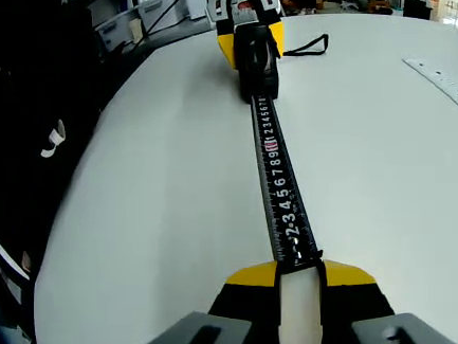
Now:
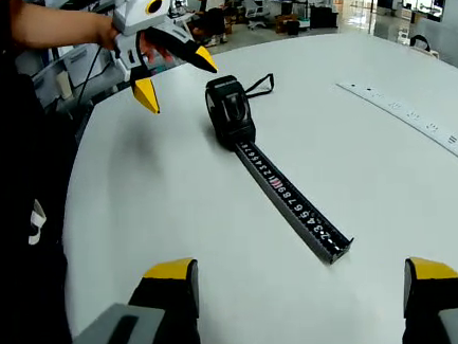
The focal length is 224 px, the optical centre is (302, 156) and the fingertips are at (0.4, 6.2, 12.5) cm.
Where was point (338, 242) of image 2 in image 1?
[303, 247]
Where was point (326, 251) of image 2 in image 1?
[280, 252]
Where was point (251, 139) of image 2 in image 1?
[271, 93]
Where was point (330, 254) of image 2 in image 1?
[283, 259]
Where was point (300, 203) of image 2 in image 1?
[285, 178]
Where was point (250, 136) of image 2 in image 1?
[270, 89]
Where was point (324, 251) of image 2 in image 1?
[280, 251]
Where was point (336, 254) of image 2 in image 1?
[295, 264]
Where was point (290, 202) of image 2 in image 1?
[273, 173]
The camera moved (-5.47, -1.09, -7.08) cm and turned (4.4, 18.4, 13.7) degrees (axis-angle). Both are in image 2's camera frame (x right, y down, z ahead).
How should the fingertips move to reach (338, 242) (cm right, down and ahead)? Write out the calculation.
In image 1: (303, 247)
Lens distortion: small
Without the rotation = (303, 247) rotated by (-4.4, -18.4, -13.7) degrees = (254, 277)
Shift in x = 254 − 338 = -84 px
Pixels from centre = 254 − 302 = -48 px
Depth = (focal length × move right − pixels from centre × move ahead) ÷ shift = (224 × (-5.47) − (-48) × (-7.08)) ÷ (-84) = (-1225.28 − 339.84) ÷ (-84) = -1565.12 ÷ (-84) = 18.6 cm
Right of the camera ≈ 3.1 cm
Down from the camera ≈ 7.6 cm
From the fingertips = (right, down, depth) − fingertips = (3.1, 7.6, 18.6) − (0.4, 6.2, 12.5) = (2.7, 1.4, 6.1) cm
Between the fingers? no
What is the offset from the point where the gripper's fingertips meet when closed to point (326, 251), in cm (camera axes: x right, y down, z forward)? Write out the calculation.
In image 1: (280, 252)
Lens distortion: small
Without the rotation = (280, 252) rotated by (-4.4, -18.4, -13.7) degrees = (230, 293)
Shift in x = 230 − 326 = -96 px
Pixels from centre = 230 − 302 = -72 px
Depth = (focal length × move right − pixels from centre × move ahead) ÷ shift = (224 × (-5.47) − (-72) × (-7.08)) ÷ (-96) = (-1225.28 − 509.76) ÷ (-96) = -1735.04 ÷ (-96) = 18.1 cm
Right of the camera ≈ 2.0 cm
Down from the camera ≈ 8.2 cm
From the fingertips = (right, down, depth) − fingertips = (2.0, 8.2, 18.1) − (0.4, 6.2, 12.5) = (1.6, 2.0, 5.6) cm
Between the fingers? no
